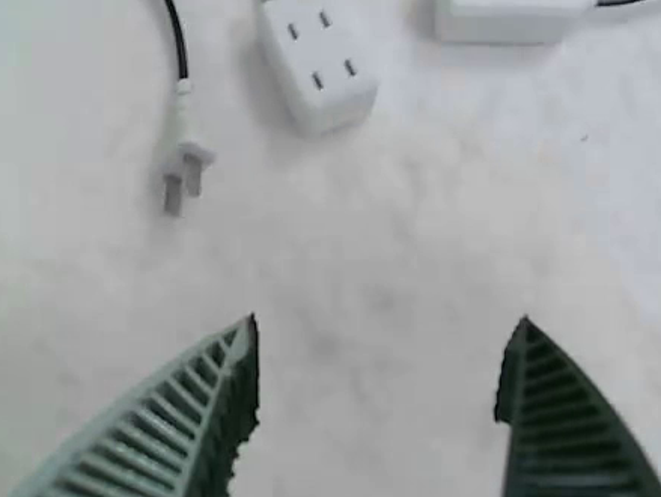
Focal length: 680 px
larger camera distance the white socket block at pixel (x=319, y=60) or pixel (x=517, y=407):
The white socket block at pixel (x=319, y=60).
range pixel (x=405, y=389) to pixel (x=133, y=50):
15.9 centimeters.
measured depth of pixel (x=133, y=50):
25.3 centimeters.
